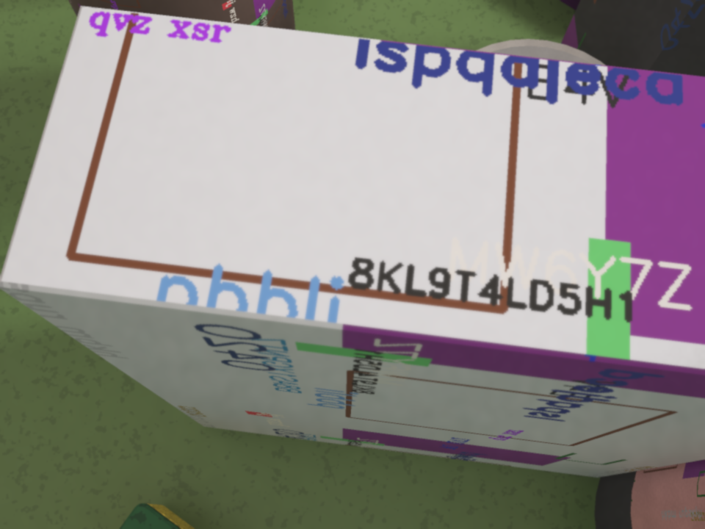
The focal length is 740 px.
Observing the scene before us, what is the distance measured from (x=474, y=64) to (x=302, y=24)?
10.05 inches

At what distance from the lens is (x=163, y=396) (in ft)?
0.759

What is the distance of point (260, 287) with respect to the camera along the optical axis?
123mm

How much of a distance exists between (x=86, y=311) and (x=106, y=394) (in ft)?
0.636

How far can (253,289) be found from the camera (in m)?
0.123

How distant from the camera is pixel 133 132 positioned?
0.132 m

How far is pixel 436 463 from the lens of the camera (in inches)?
11.98

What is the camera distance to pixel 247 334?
134 millimetres

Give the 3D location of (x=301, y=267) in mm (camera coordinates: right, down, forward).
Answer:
(-9, 1, 124)

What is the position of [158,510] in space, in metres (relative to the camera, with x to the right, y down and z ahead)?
(-0.072, 0.092, 0.276)

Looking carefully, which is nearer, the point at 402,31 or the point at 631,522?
the point at 631,522

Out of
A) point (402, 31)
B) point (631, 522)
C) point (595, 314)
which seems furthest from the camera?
point (402, 31)

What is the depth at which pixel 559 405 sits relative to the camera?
0.162 metres

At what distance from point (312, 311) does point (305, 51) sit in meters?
0.050

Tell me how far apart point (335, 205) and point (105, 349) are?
0.234 ft

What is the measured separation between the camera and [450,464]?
0.304m

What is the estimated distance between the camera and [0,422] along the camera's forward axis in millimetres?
307

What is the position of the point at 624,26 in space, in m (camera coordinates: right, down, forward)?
(0.105, -0.092, 0.286)

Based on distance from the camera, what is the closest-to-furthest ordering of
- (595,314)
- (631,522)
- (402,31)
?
(595,314), (631,522), (402,31)

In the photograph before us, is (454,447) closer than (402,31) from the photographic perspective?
Yes

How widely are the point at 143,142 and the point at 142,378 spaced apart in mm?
90

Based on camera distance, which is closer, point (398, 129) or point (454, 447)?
point (398, 129)

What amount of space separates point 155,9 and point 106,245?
0.117 meters
